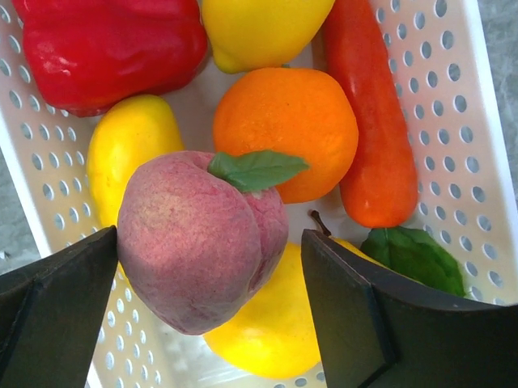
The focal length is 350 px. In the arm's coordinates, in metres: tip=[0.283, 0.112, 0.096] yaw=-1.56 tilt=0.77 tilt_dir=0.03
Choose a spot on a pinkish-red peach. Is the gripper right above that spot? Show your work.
Pinkish-red peach: pixel (190, 242)
Where the gripper would land: (210, 236)
Gap right in the picture ≈ -0.004 m
Gap up in the picture ≈ 0.005 m
Picture right, in the arm's axes = (cos(yaw), sin(yaw)) = (cos(-1.56), sin(-1.56)) = (0.011, -1.000)
Picture up, in the arm's axes = (-sin(yaw), cos(yaw)) = (1.000, 0.011)
Move = gap right × picture right + gap up × picture up = -0.004 × (0.011, -1.000) + 0.005 × (1.000, 0.011) = (0.005, 0.004) m
Goal = tip + move = (0.283, 0.112) + (0.005, 0.004) = (0.288, 0.116) m
Distance to move = √(0.005² + 0.004²) = 0.006 m
Lined up (within 0.02 m)? 0.006 < 0.02, so yes
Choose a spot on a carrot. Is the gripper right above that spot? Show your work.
Carrot: pixel (368, 137)
Where the gripper would land: (210, 236)
Gap right in the picture ≈ 0.085 m
Gap up in the picture ≈ 0.044 m
Picture right, in the arm's axes = (cos(yaw), sin(yaw)) = (cos(-1.56), sin(-1.56)) = (0.011, -1.000)
Picture up, in the arm's axes = (-sin(yaw), cos(yaw)) = (1.000, 0.011)
Move = gap right × picture right + gap up × picture up = 0.085 × (0.011, -1.000) + 0.044 × (1.000, 0.011) = (0.045, -0.085) m
Goal = tip + move = (0.283, 0.112) + (0.045, -0.085) = (0.328, 0.027) m
Distance to move = √(0.045² + (-0.085)²) = 0.096 m
Lined up (within 0.02 m)? 0.096 ≥ 0.02, so no
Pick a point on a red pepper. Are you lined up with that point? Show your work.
Red pepper: pixel (109, 48)
Where the gripper would land: (210, 236)
Gap right in the picture ≈ -0.048 m
Gap up in the picture ≈ 0.084 m
Picture right, in the arm's axes = (cos(yaw), sin(yaw)) = (cos(-1.56), sin(-1.56)) = (0.011, -1.000)
Picture up, in the arm's axes = (-sin(yaw), cos(yaw)) = (1.000, 0.011)
Move = gap right × picture right + gap up × picture up = -0.048 × (0.011, -1.000) + 0.084 × (1.000, 0.011) = (0.083, 0.049) m
Goal = tip + move = (0.283, 0.112) + (0.083, 0.049) = (0.366, 0.161) m
Distance to move = √(0.083² + 0.049²) = 0.096 m
Lined up (within 0.02 m)? 0.096 ≥ 0.02, so no
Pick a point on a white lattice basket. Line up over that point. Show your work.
White lattice basket: pixel (473, 162)
Where the gripper would land: (210, 236)
Gap right in the picture ≈ 0.124 m
Gap up in the picture ≈ 0.031 m
Picture right, in the arm's axes = (cos(yaw), sin(yaw)) = (cos(-1.56), sin(-1.56)) = (0.011, -1.000)
Picture up, in the arm's axes = (-sin(yaw), cos(yaw)) = (1.000, 0.011)
Move = gap right × picture right + gap up × picture up = 0.124 × (0.011, -1.000) + 0.031 × (1.000, 0.011) = (0.032, -0.124) m
Goal = tip + move = (0.283, 0.112) + (0.032, -0.124) = (0.315, -0.012) m
Distance to move = √(0.032² + (-0.124)²) = 0.128 m
Lined up before moving (within 0.02 m)? 0.128 ≥ 0.02, so no
